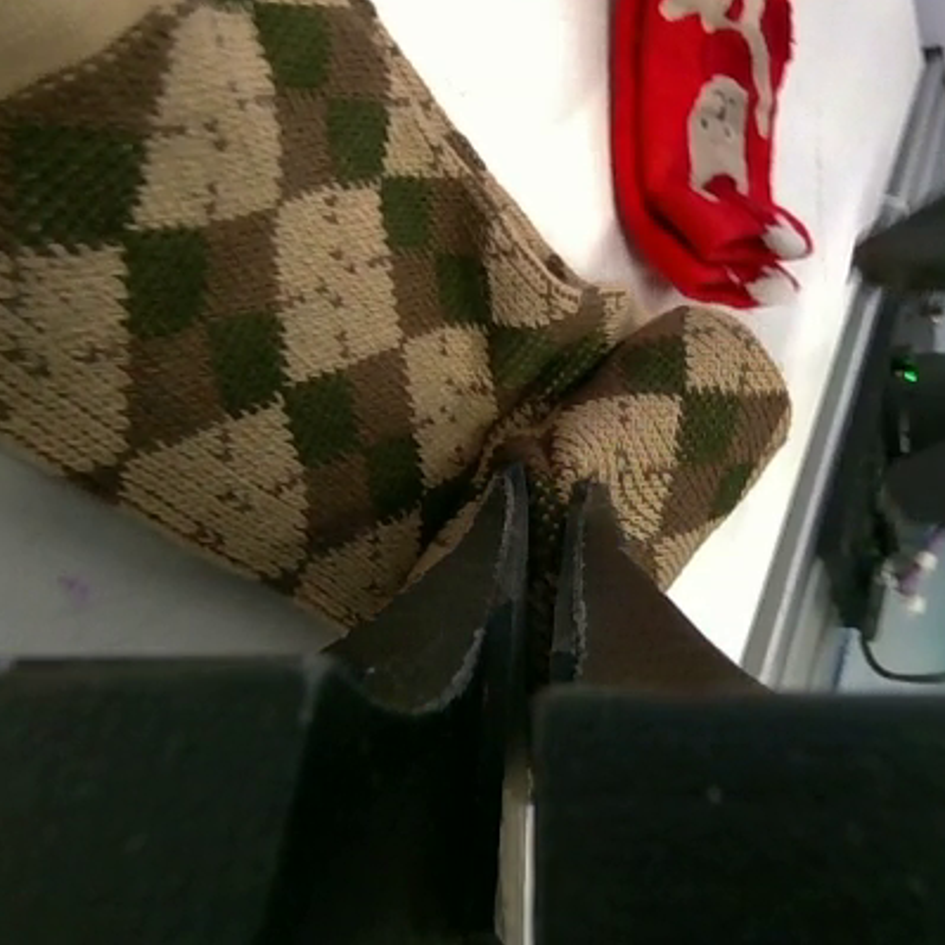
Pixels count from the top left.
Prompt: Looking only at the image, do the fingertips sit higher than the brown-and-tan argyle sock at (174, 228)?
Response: No

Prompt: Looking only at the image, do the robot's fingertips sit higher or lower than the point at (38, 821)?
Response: Higher

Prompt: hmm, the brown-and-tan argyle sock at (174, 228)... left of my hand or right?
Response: Left

